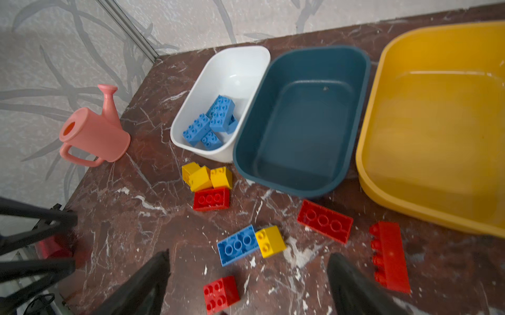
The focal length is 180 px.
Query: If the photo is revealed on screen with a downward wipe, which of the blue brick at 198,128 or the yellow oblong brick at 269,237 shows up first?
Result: The blue brick.
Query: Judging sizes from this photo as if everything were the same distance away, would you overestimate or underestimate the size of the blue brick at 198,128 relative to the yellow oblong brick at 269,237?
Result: Underestimate.
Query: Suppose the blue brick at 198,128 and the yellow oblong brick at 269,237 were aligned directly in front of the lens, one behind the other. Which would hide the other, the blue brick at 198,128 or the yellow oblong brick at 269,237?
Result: The yellow oblong brick.
